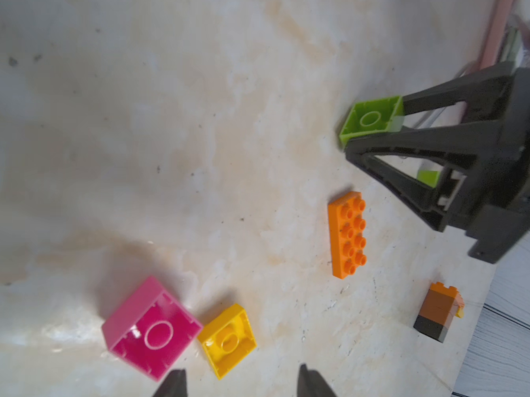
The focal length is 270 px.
* **the magenta brick L/R:** Left
